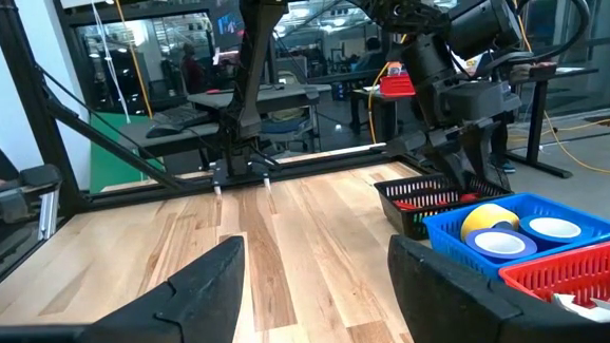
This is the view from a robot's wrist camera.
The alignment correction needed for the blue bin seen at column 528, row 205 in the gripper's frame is 283 mm right and 106 mm down.
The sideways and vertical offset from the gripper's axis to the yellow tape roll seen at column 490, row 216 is 214 mm right and 104 mm down.
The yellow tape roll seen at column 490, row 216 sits 345 mm from the gripper's fingertips.
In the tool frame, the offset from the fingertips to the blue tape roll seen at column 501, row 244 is 202 mm right, 112 mm down and 203 mm forward.
